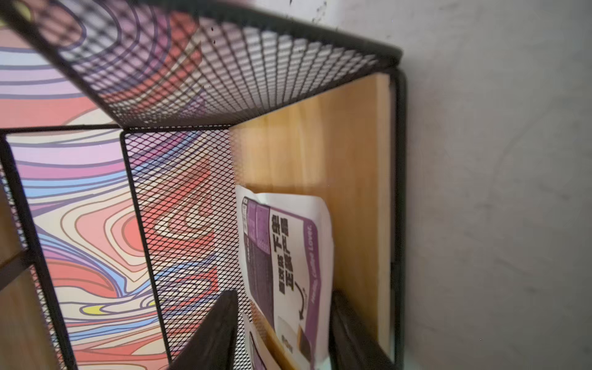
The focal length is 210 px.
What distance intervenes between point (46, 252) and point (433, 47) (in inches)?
20.74

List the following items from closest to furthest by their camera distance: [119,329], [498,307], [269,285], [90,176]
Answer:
[498,307]
[269,285]
[90,176]
[119,329]

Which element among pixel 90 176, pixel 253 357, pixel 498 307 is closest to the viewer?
pixel 498 307

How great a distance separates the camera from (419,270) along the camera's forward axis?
0.079 m

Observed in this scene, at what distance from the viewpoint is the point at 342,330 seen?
0.246 ft

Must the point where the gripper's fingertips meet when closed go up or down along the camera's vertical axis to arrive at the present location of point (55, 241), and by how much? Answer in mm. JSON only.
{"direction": "down", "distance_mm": 35}

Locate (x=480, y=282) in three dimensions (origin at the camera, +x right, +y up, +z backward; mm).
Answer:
(59, -28, -64)

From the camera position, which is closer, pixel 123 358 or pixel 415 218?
pixel 415 218

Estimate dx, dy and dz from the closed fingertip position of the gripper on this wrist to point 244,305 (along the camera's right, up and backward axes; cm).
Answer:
(-4.7, -7.2, -13.0)

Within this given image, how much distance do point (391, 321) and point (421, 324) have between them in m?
0.011

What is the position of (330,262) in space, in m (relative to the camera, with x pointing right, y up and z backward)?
(0.018, -0.031, -0.088)

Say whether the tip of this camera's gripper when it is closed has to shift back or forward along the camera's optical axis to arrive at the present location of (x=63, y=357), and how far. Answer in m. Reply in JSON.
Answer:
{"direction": "forward", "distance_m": 0.057}

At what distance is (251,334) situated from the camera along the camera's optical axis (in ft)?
0.678

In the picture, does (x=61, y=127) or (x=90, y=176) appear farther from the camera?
(x=90, y=176)

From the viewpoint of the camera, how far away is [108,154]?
31.7 cm

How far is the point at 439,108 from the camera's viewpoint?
66mm

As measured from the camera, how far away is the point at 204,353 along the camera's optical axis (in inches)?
2.42

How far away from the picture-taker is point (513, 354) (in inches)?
2.34

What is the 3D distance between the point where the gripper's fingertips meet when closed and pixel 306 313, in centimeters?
1.1

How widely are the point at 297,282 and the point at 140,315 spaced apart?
1.715ft

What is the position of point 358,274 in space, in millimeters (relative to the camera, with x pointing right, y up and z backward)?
(30, -35, -86)

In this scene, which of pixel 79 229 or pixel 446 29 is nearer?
pixel 446 29

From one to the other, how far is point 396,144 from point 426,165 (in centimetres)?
1.2

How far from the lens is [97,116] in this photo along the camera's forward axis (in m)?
0.294

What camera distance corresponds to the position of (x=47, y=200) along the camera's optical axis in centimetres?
30.4

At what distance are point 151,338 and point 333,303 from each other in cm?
59.7

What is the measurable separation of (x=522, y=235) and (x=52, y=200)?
19.00 inches
